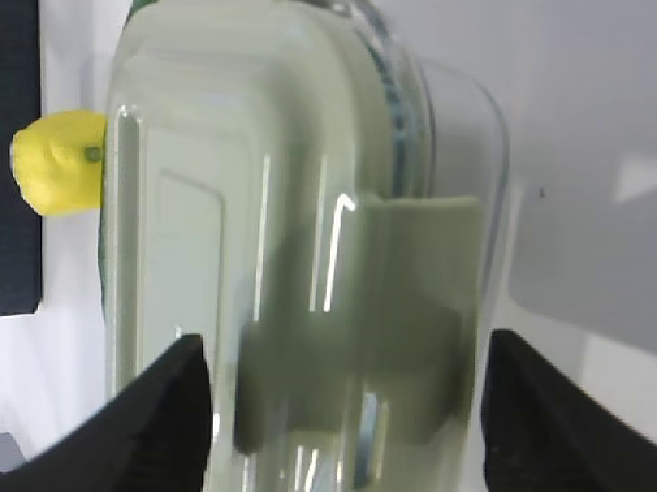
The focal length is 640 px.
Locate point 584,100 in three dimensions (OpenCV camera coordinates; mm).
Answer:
(50, -28, 124)

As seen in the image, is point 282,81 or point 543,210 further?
point 543,210

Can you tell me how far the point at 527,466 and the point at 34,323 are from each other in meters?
0.440

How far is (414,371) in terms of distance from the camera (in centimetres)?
10.7

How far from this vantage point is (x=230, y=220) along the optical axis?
0.119 meters

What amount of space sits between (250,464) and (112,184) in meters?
0.078

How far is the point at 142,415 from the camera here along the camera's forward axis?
8.8cm

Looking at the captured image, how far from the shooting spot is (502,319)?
0.475 feet

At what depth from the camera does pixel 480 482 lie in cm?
15.5

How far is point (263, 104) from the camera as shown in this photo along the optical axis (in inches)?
4.19

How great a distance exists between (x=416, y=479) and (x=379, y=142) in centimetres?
6.0

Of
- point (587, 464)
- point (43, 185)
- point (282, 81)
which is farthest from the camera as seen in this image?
point (43, 185)

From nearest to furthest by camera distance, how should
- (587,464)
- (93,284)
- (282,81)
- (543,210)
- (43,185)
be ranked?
(587,464) < (282,81) < (543,210) < (43,185) < (93,284)

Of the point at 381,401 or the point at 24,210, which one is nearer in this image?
the point at 381,401

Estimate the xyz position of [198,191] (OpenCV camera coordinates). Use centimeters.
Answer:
(-2.6, -1.1, 12.8)

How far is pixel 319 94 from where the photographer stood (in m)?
0.101

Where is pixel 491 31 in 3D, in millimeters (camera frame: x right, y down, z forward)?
(36, -47, 140)

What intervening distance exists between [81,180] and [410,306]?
0.214 meters

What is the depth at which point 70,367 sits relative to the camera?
15.99 inches

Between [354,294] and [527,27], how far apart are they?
72 mm

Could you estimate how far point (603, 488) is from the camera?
70 millimetres

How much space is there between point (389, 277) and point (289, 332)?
0.021 m

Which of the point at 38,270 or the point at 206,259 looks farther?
the point at 38,270
